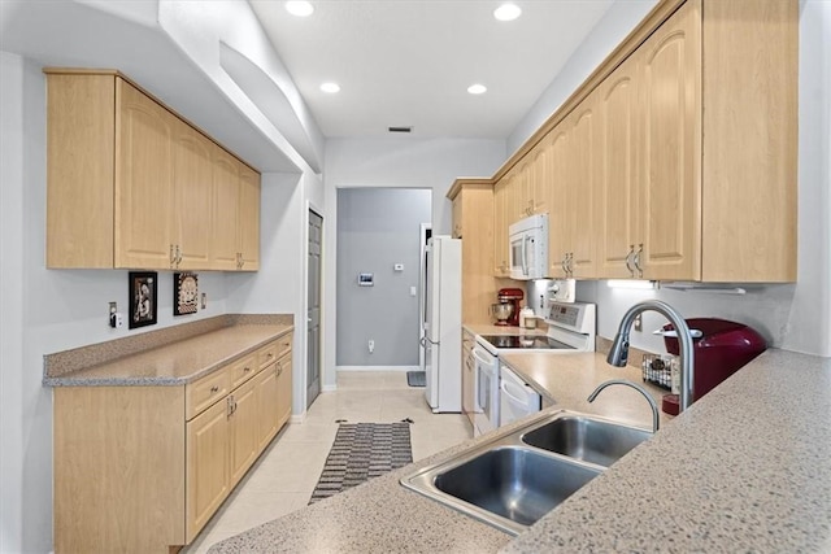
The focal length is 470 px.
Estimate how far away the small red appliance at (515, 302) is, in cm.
462.5
